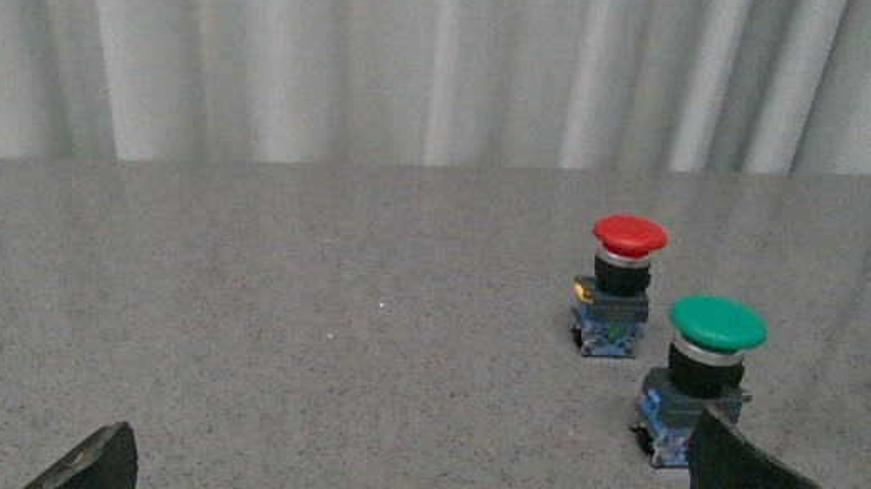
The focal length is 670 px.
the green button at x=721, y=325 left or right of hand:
right
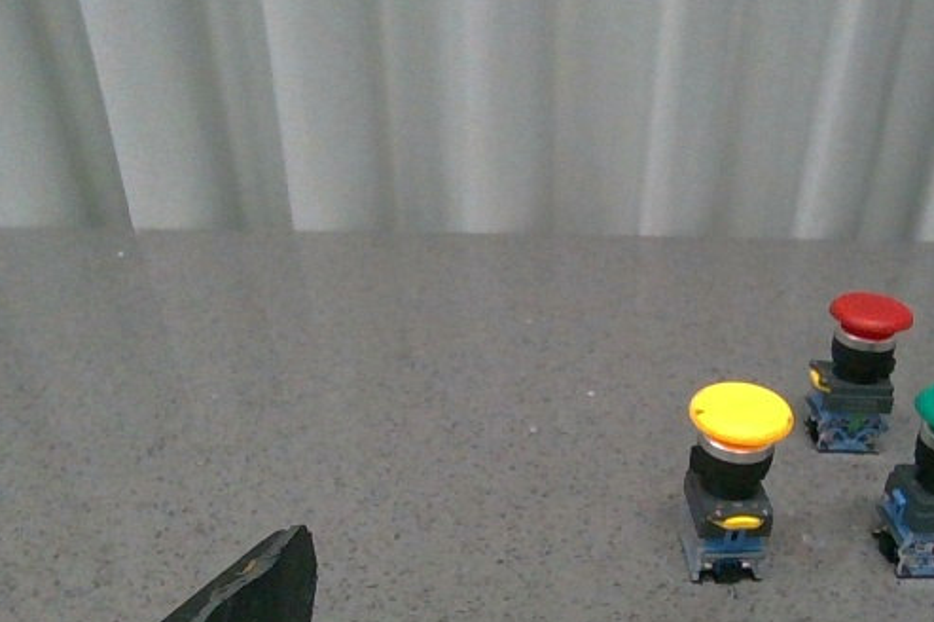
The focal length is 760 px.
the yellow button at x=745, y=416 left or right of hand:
right
